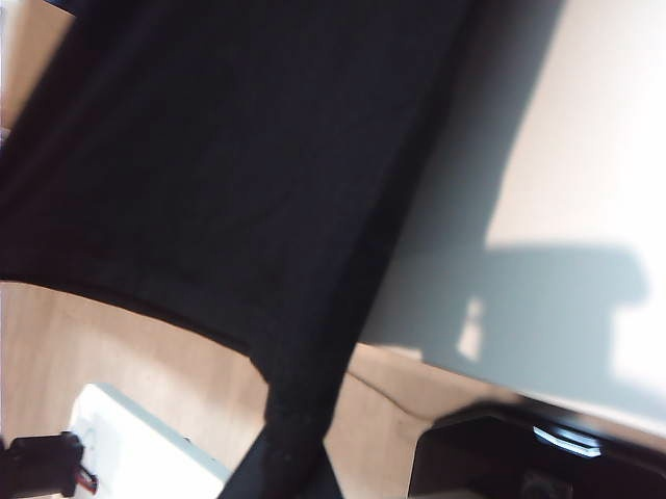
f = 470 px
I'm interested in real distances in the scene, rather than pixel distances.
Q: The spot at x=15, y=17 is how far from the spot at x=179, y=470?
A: 71.7 cm
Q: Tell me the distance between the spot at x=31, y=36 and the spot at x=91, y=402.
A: 54.6 cm
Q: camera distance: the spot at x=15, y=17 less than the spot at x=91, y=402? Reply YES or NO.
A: NO
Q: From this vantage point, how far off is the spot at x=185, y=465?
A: 38.8 cm
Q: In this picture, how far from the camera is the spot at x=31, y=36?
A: 70.1 cm
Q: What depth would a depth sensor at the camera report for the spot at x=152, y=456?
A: 42.4 cm
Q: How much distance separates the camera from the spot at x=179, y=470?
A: 39.2 cm
